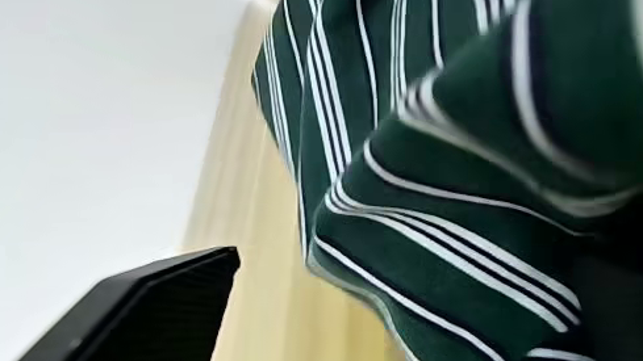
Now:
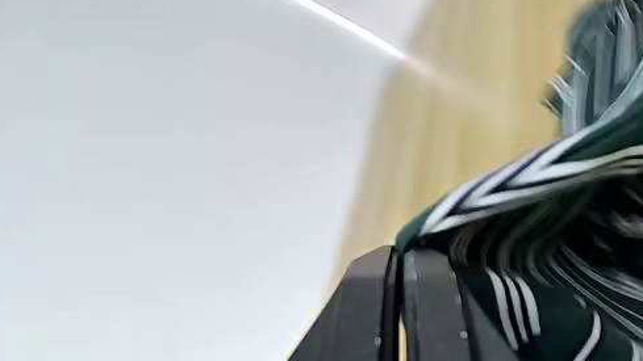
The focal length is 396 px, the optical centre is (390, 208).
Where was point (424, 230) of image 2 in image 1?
moved
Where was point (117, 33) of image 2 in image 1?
out of view
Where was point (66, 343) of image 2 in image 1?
out of view
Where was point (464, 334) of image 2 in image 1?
on the gripper
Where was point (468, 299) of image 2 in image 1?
on the gripper
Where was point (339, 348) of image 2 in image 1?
on the gripper
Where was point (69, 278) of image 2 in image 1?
out of view
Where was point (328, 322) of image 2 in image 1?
on the gripper
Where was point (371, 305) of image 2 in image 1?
on the gripper
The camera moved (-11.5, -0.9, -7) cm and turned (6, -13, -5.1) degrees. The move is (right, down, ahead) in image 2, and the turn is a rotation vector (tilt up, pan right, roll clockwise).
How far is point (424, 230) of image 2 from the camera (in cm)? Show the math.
Same point in image 1: it moved, so can't triangulate
Depth ≈ 9.6 cm
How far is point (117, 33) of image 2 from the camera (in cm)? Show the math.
Same point in image 1: out of view, so can't triangulate
Depth ≈ 74.4 cm
